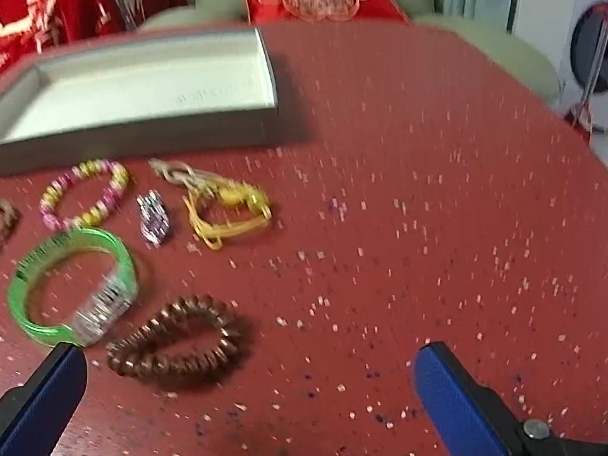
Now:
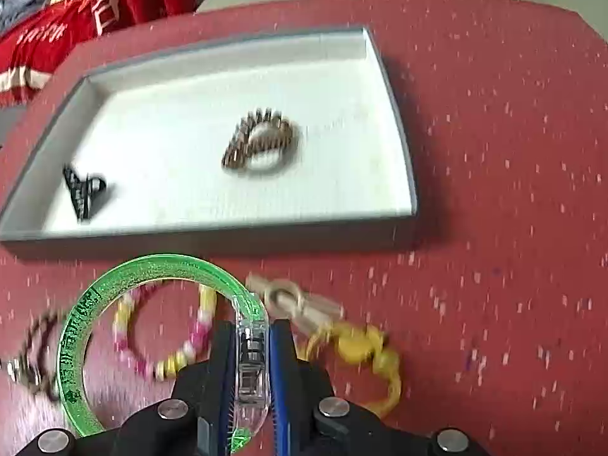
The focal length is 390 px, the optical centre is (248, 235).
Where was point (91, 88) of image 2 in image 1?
[38, 75]
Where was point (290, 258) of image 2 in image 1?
[184, 155]
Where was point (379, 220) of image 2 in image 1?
[248, 111]
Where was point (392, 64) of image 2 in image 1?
[278, 58]
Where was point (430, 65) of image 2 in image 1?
[308, 58]
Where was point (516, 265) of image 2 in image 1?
[367, 155]
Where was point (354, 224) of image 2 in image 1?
[231, 116]
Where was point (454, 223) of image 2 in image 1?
[315, 135]
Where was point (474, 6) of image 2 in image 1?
[357, 26]
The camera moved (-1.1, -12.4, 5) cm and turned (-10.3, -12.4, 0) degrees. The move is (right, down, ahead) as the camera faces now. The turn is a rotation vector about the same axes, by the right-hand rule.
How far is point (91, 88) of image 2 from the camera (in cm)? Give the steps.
Same point in image 1: (38, 75)
Lens distortion: too large to triangulate
Depth ~ 37.3 cm
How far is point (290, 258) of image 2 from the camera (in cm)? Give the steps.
Same point in image 1: (184, 155)
Lens distortion: small
With the camera's turn undone = (184, 155) rotated by (10.3, 12.4, 0) degrees = (268, 80)
Shift in y = 80 - 258 = -178 px
Pixels from centre = 80 - 235 = -155 px
Depth = (focal length * move down - pixels from centre * move ahead) / shift = (390 * (-12.4) - (-155) * 5) / (-178) = (-4836 - (-775)) / (-178) = -4061 / (-178) = 22.8 cm
